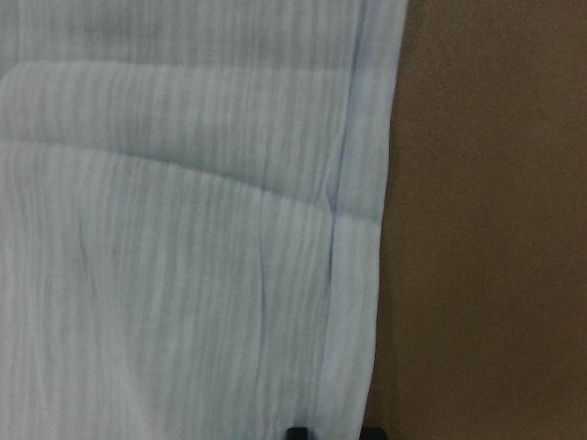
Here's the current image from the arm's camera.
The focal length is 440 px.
What depth would a depth sensor at the camera report for point (528, 226)? Answer in cm. A rough figure will do.
=> 15 centimeters
How far into the scene is point (330, 256), counting from the camera? Answer in cm. A rough figure will do.
=> 14 centimeters
Tell me how far it is between point (330, 256) and point (528, 226). Answer in cm. A rough figure will do.
=> 7 centimeters
Is point (123, 27) less than 20 centimeters from the camera? Write 1 for yes and 0 for no.
=> 1
How far away does point (468, 33) sit from the point where this was shot? Answer in cm. A rough figure will do.
=> 14 centimeters
How much distance separates the camera from point (96, 248)? Answer in cm. A rough figure will do.
=> 14 centimeters
What's the distance to point (374, 273) from the camera position? Answer in cm. A rough figure will do.
=> 15 centimeters
